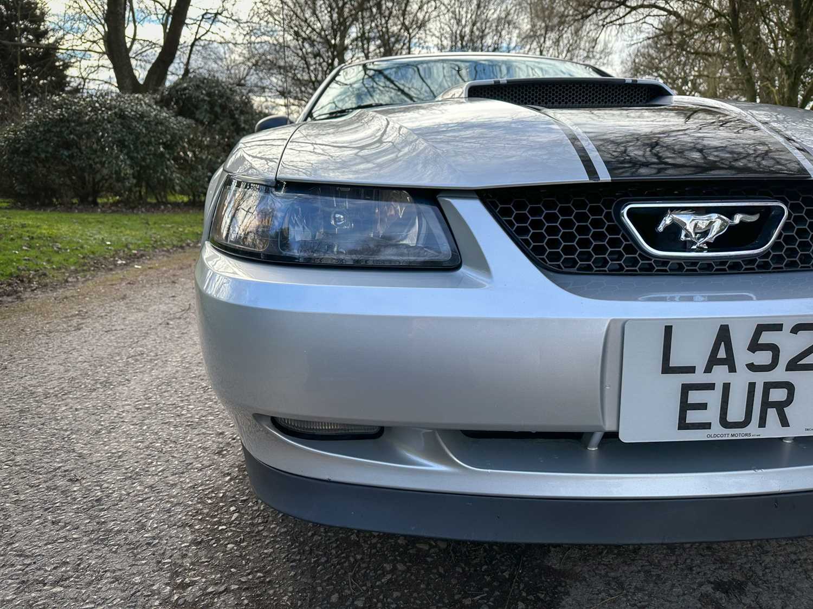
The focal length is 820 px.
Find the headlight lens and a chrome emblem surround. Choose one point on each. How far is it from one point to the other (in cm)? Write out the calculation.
Headlight lens: at (331, 226), depth ≈ 148.9 cm
Chrome emblem surround: at (702, 227), depth ≈ 143.8 cm
Offset in the image plane ≈ 65.6 cm
Depth offset = 148.9 - 143.8 = 5.1 cm
Total distance = √(offset in the image plane² + depth offset²) = √(65.6² + 5.1²) = 65.8 cm
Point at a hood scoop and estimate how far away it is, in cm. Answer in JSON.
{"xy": [568, 92], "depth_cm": 221.5}
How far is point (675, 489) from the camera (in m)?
1.367
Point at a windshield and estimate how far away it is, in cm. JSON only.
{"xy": [430, 79], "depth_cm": 280.2}
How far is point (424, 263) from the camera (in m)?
1.450
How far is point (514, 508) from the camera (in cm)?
138.3
